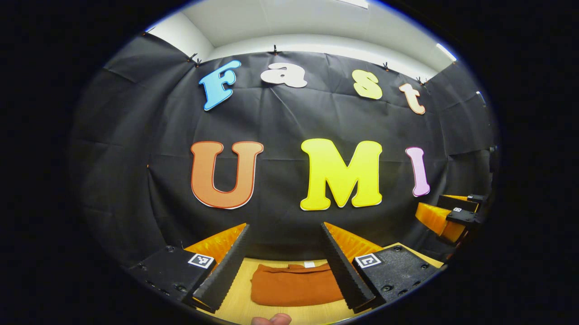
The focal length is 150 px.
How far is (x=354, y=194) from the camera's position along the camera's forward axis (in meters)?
0.533

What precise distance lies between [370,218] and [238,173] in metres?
0.604

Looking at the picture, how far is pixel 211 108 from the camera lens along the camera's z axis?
577mm

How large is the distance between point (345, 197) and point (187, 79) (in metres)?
1.105

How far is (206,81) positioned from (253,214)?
81.9 centimetres

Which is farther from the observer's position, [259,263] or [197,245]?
[259,263]

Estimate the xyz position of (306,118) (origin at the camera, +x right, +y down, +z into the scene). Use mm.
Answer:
(77, -226, 572)

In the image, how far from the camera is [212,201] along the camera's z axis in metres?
0.522

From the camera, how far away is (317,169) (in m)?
0.538

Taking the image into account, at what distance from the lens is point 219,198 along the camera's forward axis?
1.725ft

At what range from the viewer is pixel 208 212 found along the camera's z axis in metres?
0.517

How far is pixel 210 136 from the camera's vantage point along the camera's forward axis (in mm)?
566

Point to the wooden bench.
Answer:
(235, 307)

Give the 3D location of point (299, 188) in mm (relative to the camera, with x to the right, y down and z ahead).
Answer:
(42, 98, 536)

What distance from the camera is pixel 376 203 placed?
0.531 m

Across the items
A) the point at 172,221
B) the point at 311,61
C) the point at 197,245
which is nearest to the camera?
the point at 197,245

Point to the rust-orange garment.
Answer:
[294,285]

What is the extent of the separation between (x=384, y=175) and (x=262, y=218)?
564 mm

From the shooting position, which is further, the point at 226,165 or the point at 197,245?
the point at 226,165
